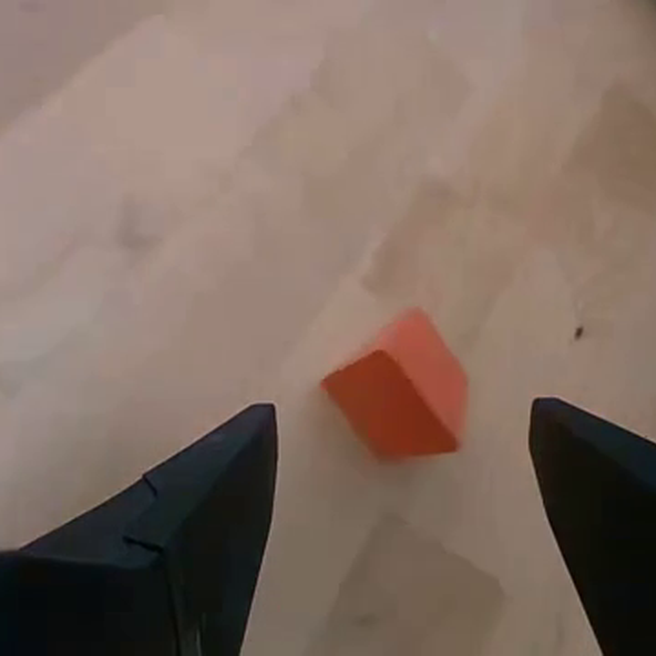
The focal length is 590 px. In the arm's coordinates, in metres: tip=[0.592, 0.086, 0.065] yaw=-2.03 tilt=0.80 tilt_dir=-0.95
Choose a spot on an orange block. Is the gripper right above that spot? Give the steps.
Orange block: at (398, 390)
Spot straight below the gripper: (292, 468)
Gap right in the image ≈ 0.014 m
Gap up in the image ≈ 0.016 m
Image right, in the arm's axes = (cos(yaw), sin(yaw)) = (cos(-2.03), sin(-2.03)) = (-0.443, -0.896)
Image up, in the arm's axes = (-sin(yaw), cos(yaw)) = (0.896, -0.443)
Move = gap right × image right + gap up × image up = 0.014 × (-0.443, -0.896) + 0.016 × (0.896, -0.443) = (0.008, -0.020) m
Goal = tip + move = (0.592, 0.086) + (0.008, -0.020) = (0.600, 0.066) m
Distance to move = √(0.008² + (-0.020)²) = 0.022 m
Lined up (within 0.02 m)? 0.022 ≥ 0.02, so no
